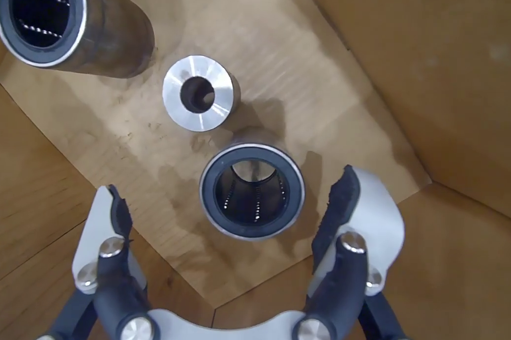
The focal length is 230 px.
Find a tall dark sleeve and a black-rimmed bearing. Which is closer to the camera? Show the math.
Tall dark sleeve: pixel (77, 27), depth ≈ 9.6 cm
Black-rimmed bearing: pixel (253, 191), depth ≈ 16.1 cm
Comparison: 9.6 < 16.1
Closer to the camera: tall dark sleeve
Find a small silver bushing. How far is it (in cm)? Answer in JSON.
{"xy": [200, 95], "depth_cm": 14.3}
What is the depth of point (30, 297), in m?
0.117
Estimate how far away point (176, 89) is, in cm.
11.8
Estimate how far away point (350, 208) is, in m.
0.082
